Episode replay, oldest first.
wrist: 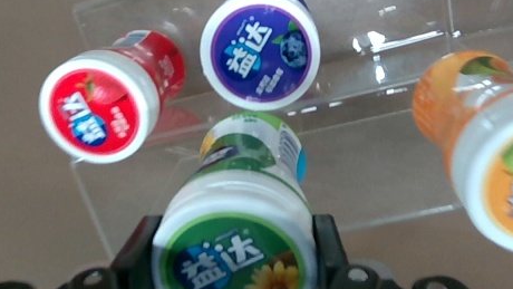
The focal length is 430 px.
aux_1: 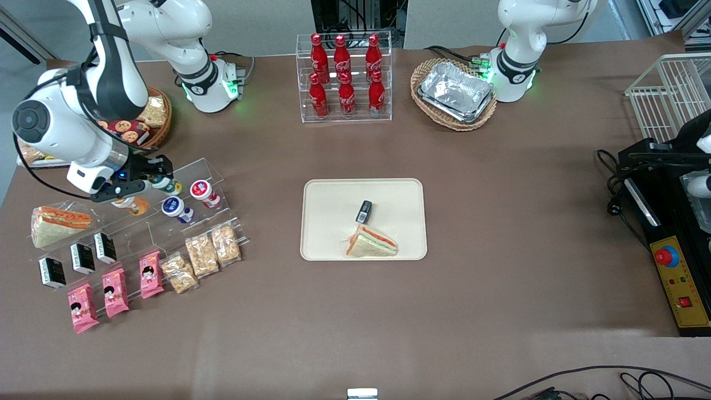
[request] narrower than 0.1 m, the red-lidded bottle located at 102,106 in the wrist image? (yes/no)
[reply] Yes
